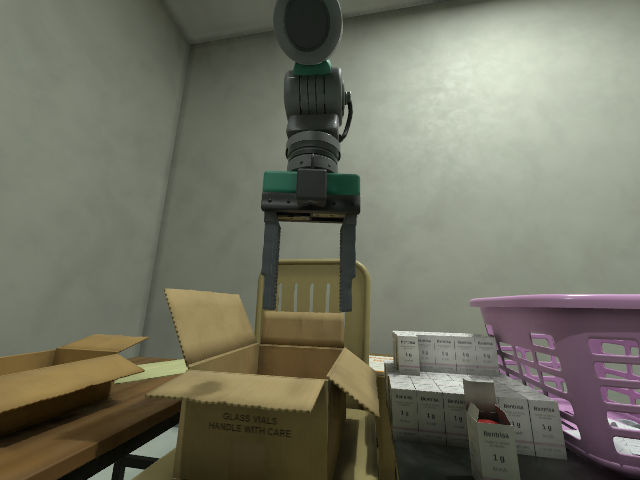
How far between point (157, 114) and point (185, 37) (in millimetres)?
777

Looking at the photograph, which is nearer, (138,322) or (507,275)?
(507,275)

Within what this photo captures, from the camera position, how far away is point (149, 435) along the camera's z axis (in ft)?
1.58

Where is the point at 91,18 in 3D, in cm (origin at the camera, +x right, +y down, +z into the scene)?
(-113.8, -110.3, 133.4)

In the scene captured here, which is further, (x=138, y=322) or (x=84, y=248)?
(x=138, y=322)

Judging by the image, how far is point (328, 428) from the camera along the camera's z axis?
348mm

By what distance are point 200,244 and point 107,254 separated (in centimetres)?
45.4

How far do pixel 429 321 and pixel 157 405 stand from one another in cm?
117.9

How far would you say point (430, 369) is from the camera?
0.52 m

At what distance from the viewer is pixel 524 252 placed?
1.32 metres

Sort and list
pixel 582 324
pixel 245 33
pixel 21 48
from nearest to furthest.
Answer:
pixel 582 324 < pixel 21 48 < pixel 245 33

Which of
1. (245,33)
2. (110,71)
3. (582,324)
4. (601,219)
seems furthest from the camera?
(245,33)

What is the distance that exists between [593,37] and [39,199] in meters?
2.90

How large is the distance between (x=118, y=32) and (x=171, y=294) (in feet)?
6.00

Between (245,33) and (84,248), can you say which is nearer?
(84,248)

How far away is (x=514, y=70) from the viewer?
1.55 meters

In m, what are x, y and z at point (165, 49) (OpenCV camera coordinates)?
(-1.052, -1.298, 1.825)

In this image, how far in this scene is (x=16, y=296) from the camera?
3.370 ft

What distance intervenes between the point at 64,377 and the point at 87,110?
4.638 ft

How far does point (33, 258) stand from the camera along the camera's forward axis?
108.2cm

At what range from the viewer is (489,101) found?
1.54 m

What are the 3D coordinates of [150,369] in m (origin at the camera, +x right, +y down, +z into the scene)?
(-0.492, 0.376, 0.778)

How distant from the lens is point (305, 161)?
0.992ft
